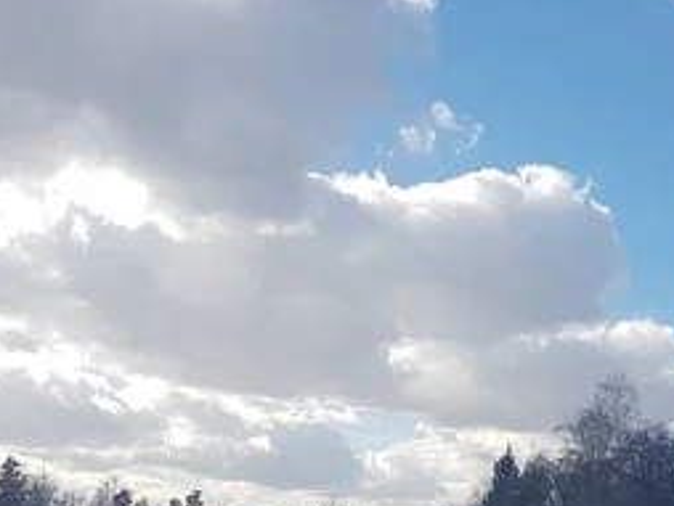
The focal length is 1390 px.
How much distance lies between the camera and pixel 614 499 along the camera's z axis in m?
60.8

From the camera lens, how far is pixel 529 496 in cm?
7087

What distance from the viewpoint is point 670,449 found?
68959 millimetres

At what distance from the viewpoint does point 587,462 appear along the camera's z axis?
63.6 m

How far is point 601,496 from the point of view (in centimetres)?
6114
